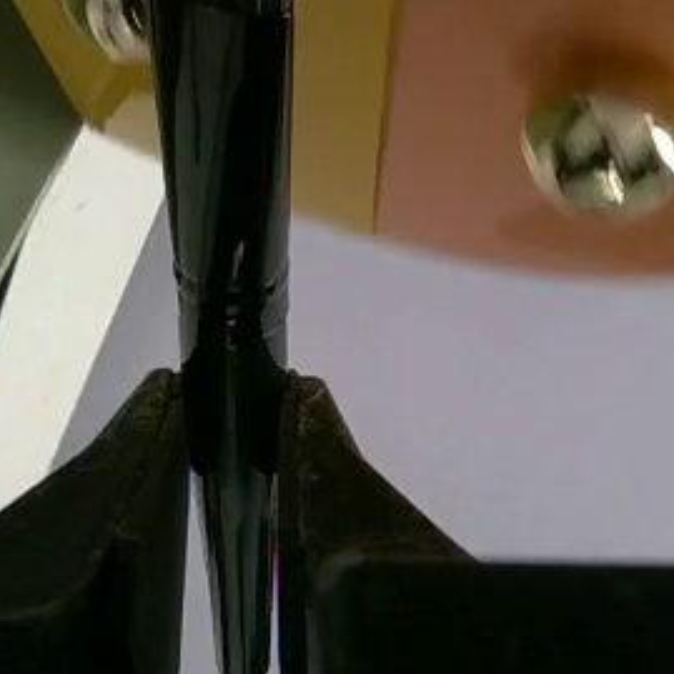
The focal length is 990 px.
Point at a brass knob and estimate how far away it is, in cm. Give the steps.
Location: (602, 149)
Opposite edges: (605, 68), (605, 216)
Size in pixels = 216 − 68 = 148 px
Real size ≈ 2.1 cm
Depth = focal length × real size ÷ size in pixels = 990 × 2.1 ÷ 148 = 14.0 cm
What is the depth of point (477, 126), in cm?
15.9
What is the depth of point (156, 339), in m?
0.70
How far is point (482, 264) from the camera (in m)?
0.21
